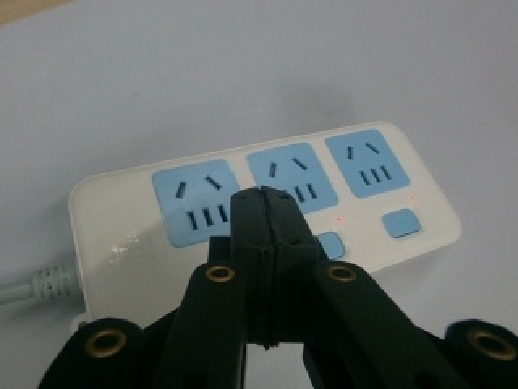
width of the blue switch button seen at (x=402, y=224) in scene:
0.011 m
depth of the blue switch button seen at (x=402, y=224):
0.157 m
